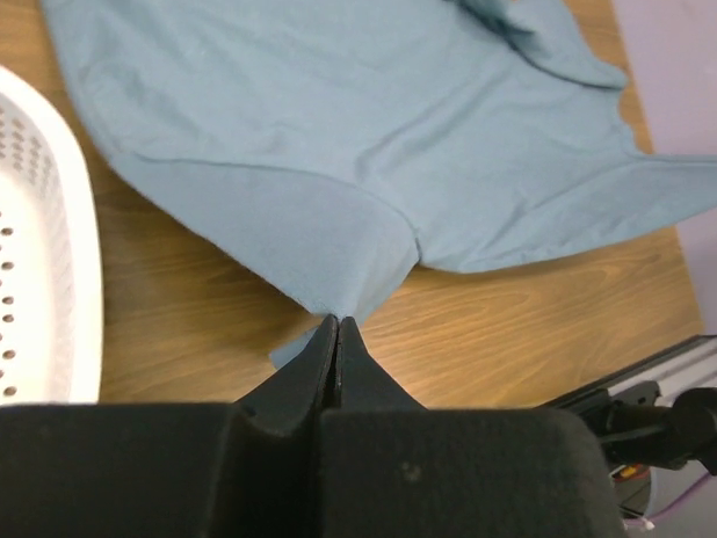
The distance of the white perforated plastic basket at <30, 277> from pixel <426, 64> is about 404 mm.
Of the pair pixel <388, 153> and pixel <514, 71>, the one farther out is pixel <514, 71>.
In this image, the depth of the white perforated plastic basket at <30, 277> is roughly 275 mm.
The depth of the large dusty grey-blue cloth t-shirt at <332, 103> is 409 mm.
From the viewpoint of this photo, pixel <100, 407> is 34 mm away.
In this image, the depth of pixel <426, 64> is roughly 476 mm.
The estimated depth of pixel <671, 453> from the camera is 428 mm.
